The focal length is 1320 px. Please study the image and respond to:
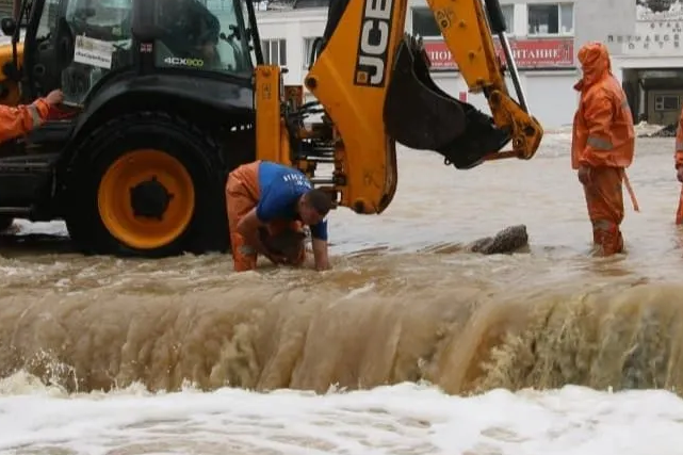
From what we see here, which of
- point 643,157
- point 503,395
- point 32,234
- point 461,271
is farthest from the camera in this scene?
point 643,157

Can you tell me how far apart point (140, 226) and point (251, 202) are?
1.56 m

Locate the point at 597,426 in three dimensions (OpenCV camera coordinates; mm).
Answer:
(1210, 941, 6277)

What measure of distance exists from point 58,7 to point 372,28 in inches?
96.6

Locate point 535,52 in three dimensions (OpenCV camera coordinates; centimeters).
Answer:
(668, -601, 4521)

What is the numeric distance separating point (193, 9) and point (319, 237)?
2.48m

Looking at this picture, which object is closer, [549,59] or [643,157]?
[643,157]

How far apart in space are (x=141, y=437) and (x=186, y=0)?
181 inches

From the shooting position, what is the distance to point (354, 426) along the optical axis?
6.47 metres

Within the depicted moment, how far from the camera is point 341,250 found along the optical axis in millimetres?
10736

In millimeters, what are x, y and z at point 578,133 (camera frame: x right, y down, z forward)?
(1763, -698, 9803)

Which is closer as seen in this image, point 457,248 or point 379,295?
point 379,295

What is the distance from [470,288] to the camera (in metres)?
7.67

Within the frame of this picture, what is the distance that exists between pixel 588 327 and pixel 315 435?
1.59 metres

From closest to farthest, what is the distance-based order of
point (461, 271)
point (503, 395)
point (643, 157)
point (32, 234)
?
point (503, 395) < point (461, 271) < point (32, 234) < point (643, 157)

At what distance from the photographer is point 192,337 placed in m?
7.47

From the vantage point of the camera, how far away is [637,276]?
800 cm

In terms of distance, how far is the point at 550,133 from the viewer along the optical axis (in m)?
40.3

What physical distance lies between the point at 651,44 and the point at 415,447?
40232 mm

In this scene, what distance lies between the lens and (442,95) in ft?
32.0

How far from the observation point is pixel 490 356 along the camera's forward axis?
6.95 m

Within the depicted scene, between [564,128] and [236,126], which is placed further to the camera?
[564,128]

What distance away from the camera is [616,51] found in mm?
44691
